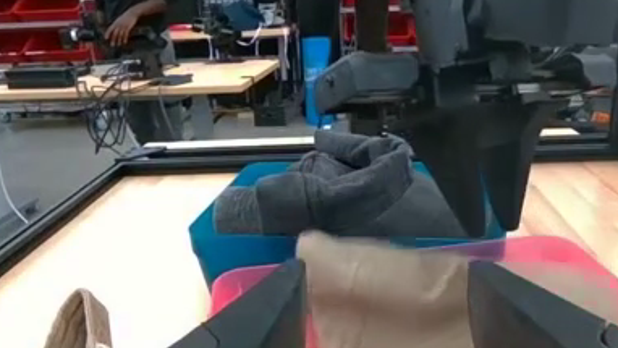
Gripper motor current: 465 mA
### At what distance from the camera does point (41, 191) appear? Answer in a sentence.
It's roughly 3.37 m from the lens.

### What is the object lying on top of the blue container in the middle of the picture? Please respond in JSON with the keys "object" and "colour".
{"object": "crumpled cloth", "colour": "grey"}

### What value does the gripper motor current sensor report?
465 mA

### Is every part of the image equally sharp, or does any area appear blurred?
The beige fabric near the bottom centre appears blurred.

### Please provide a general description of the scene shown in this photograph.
The photograph shows a robotic workspace in which fabric items and coloured containers rest on a light wooden surface, with dark gripper parts visible nearby. Behind it are further work tables with equipment and cables, a partly visible person, and shelves holding red bins.

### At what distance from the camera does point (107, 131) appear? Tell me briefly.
2.35 m.

